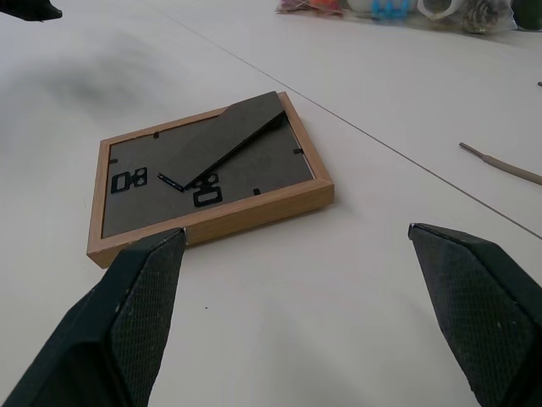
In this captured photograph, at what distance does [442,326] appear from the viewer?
8.5 centimetres

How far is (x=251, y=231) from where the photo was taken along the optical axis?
0.743ft

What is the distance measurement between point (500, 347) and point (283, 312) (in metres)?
0.131

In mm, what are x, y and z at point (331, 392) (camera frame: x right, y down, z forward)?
(30, 87, 153)

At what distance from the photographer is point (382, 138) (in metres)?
0.273

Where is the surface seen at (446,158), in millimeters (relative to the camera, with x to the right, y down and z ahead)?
(136, -34, 252)

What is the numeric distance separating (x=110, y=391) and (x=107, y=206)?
195 millimetres

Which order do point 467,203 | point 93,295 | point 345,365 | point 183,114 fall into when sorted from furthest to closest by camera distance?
point 183,114
point 467,203
point 345,365
point 93,295

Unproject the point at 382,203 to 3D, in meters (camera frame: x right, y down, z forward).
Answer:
(0.079, 0.001, 0.228)

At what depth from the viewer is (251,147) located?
253 mm

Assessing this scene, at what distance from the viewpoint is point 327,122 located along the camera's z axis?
0.295 metres

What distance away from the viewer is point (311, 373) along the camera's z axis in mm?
160

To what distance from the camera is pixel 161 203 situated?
0.748 ft

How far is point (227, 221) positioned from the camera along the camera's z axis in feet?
0.709

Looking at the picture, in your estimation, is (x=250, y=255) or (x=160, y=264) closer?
(x=160, y=264)

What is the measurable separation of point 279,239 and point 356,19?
0.361 metres

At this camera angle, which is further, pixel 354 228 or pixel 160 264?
pixel 354 228

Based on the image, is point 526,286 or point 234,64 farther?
point 234,64

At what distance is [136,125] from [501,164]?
0.322 meters

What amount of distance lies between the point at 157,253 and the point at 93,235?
0.546 ft

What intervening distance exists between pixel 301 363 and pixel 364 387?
0.102 ft

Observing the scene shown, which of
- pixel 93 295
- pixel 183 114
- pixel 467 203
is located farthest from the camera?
pixel 183 114

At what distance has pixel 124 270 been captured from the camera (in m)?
0.069
